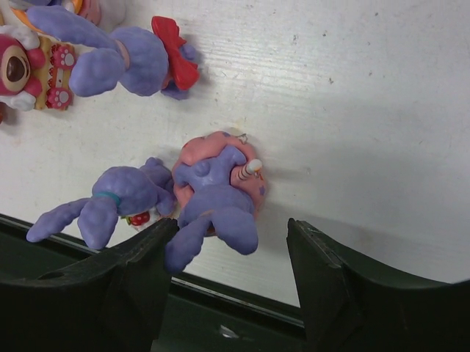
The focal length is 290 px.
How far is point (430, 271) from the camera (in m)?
0.168
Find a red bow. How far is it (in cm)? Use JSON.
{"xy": [183, 70], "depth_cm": 16.2}
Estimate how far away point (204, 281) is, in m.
0.210
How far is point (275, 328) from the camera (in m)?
0.202
